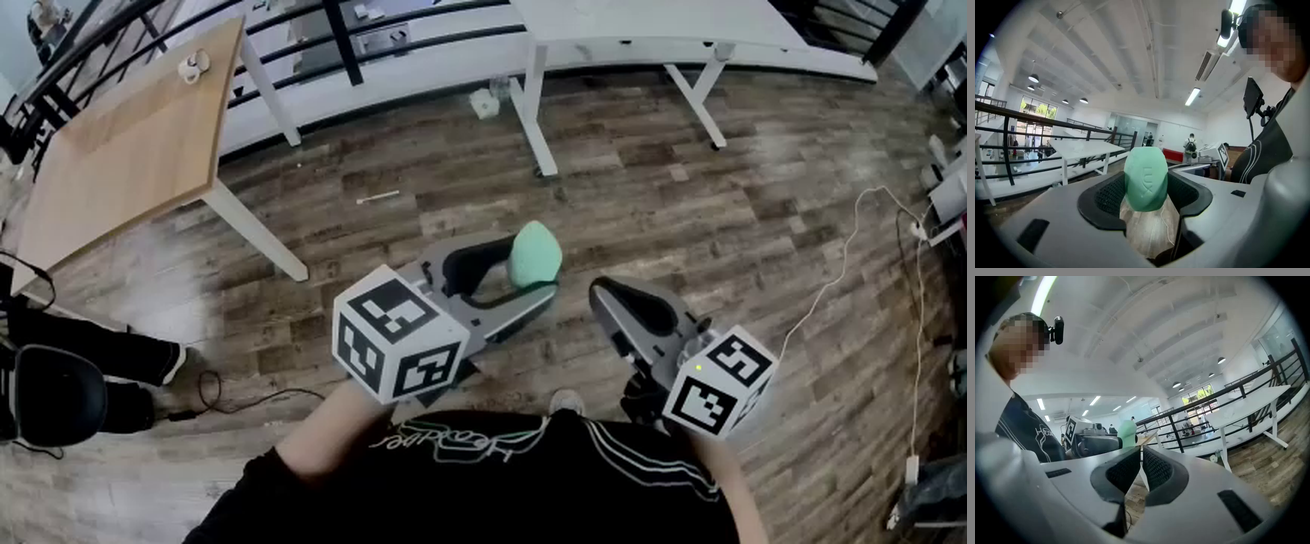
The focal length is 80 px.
Depth to the point at (1122, 86), please. (in feet) Round it.
Answer: 15
How far away does the point at (1122, 116) sit from the point where this was shot in feet? Round it.
Answer: 23
If I'm looking through this camera, how far away is the point at (1149, 111) in feet? Round it.
Answer: 15
What's nearer the camera in this picture, the point at (1187, 74) or the point at (1167, 150)?
Answer: point at (1187, 74)
what is distance of the point at (1129, 103) to the camera
(in feet) Round it.
Answer: 16
